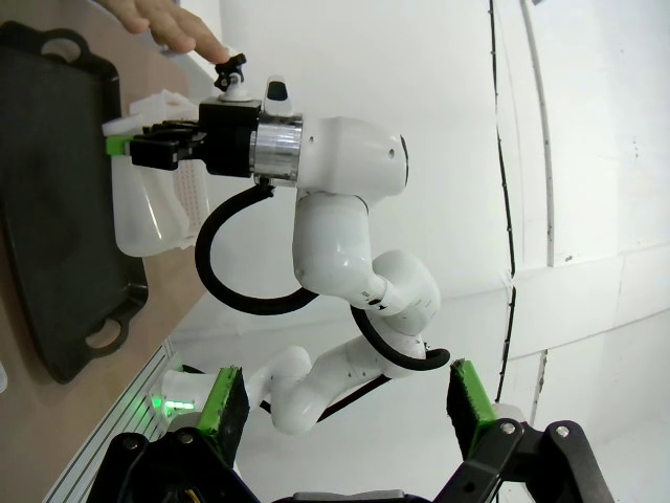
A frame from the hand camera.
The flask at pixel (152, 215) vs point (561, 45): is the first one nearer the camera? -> yes
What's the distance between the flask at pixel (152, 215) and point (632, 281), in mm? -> about 2227 millimetres
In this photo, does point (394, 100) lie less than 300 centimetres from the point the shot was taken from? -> yes
